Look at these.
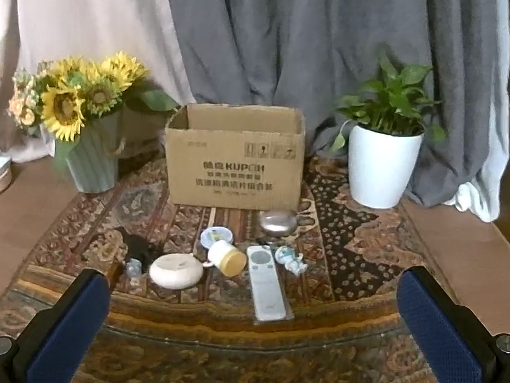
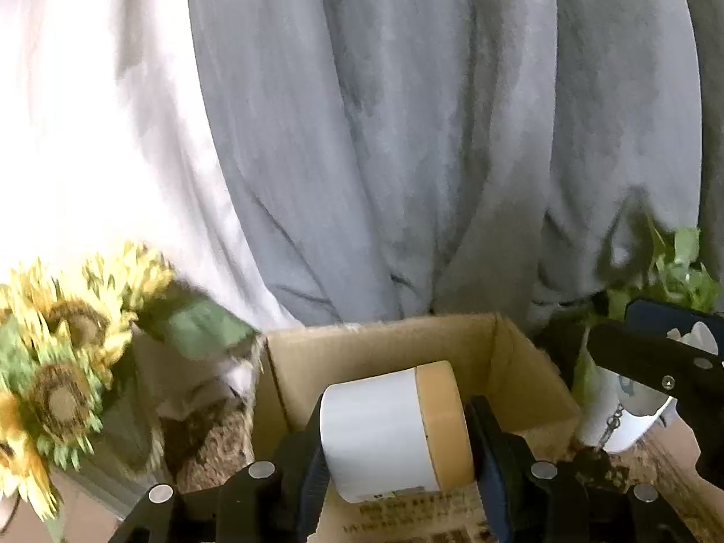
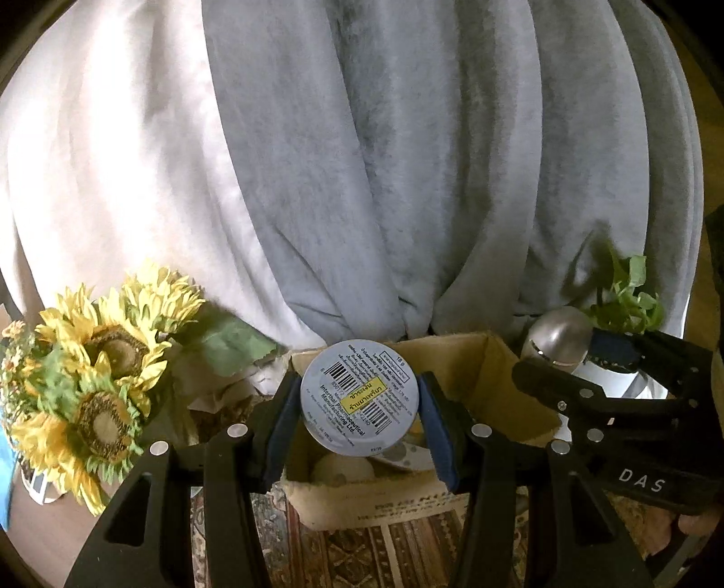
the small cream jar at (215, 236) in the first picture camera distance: 20in.
